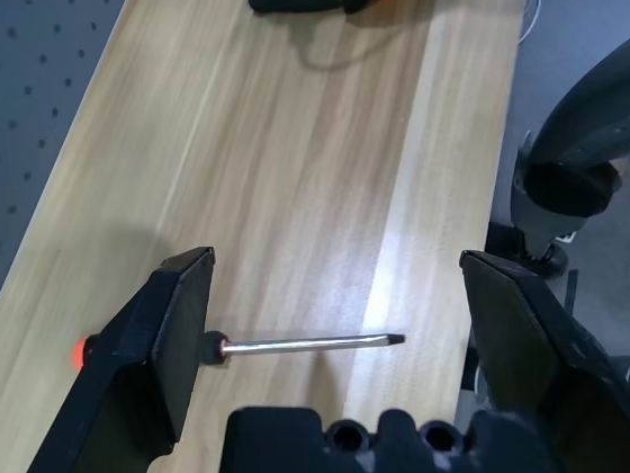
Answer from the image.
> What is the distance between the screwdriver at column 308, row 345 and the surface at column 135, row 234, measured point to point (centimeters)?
About 13.2 cm.
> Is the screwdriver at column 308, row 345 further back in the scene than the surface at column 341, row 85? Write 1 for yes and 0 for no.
0
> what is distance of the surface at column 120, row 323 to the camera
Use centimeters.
8.6 cm, roughly.
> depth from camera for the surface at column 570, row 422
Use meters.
Looks like 0.081 m.
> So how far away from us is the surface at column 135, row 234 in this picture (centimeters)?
Looks like 27.8 cm.
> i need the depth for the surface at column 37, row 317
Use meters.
Close to 0.274 m.
